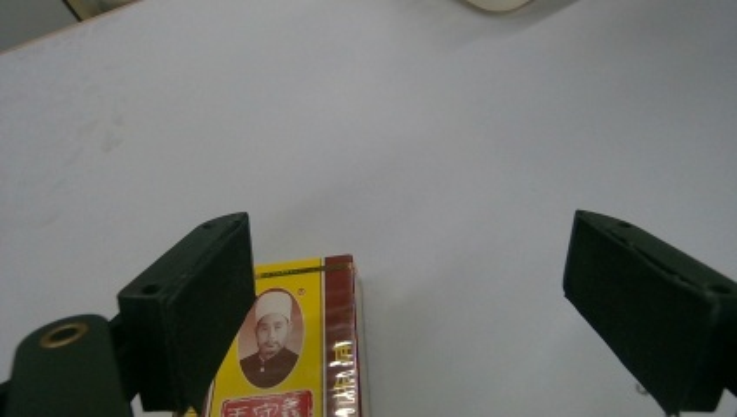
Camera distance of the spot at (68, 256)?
7.3 inches.
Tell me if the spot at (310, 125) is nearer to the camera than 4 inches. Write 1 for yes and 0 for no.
0
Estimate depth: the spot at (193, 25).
12.0 inches.
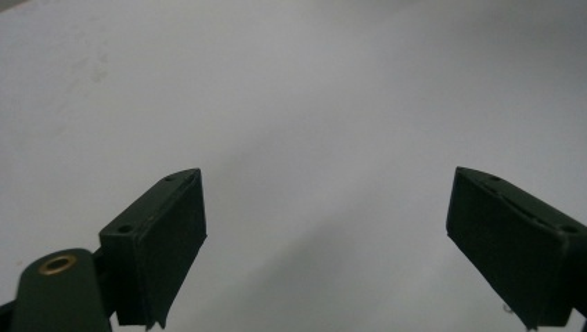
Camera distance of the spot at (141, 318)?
2.7 inches.
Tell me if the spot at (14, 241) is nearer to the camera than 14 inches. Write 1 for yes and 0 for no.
1
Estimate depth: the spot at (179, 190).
3.3 inches.
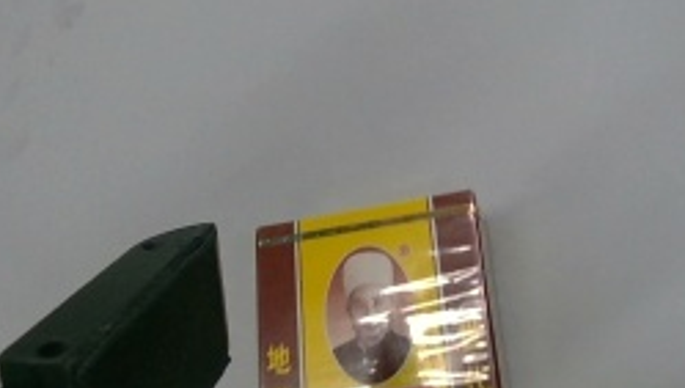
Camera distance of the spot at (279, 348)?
5.9 inches.
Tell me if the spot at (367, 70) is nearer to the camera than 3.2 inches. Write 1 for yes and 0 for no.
0
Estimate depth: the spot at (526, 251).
6.3 inches.
